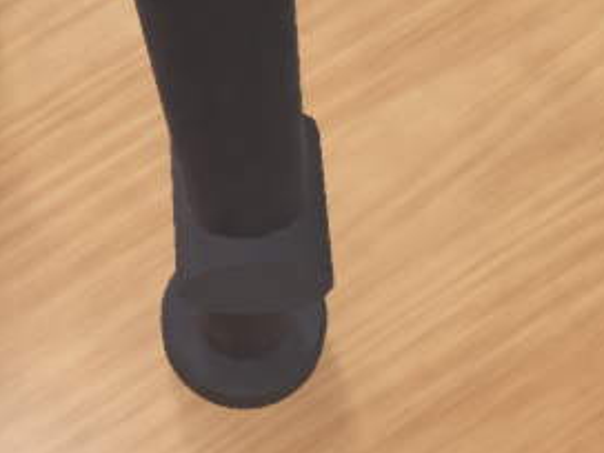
the surface at x=252, y=389 distance to camera:
79.9 cm
depth to the surface at x=196, y=54:
47.7 cm
the surface at x=196, y=54 to the surface at x=209, y=356 straight line:
35.0 cm
